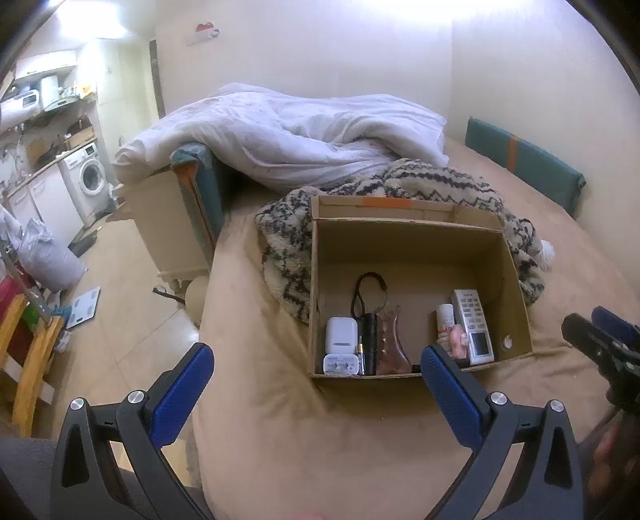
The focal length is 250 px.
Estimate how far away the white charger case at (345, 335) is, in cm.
32.8
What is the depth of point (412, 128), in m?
0.692
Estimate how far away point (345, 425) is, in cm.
25.0
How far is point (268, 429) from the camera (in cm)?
24.6
